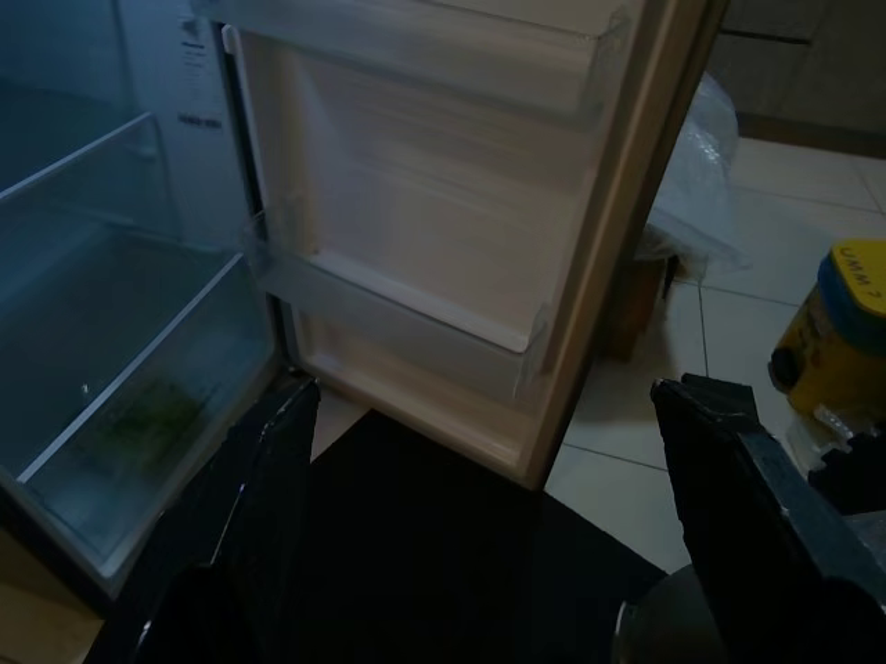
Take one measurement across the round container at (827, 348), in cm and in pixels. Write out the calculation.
Real span ~ 29.1 cm
Opposite edges: (827, 255), (827, 406)
Apparent span = 406 - 255 = 151 px
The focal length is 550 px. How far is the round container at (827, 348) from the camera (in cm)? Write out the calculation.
Depth = focal length * real span / apparent span = 550 * 29.1 / 151 = 106.0 cm
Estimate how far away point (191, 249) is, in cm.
84.7
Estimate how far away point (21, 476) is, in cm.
59.5
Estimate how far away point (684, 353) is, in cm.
123.4
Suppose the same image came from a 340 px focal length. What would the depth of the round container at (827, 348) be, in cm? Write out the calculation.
Depth = focal length * real span / apparent span = 340 * 29.1 / 151 = 65.5 cm
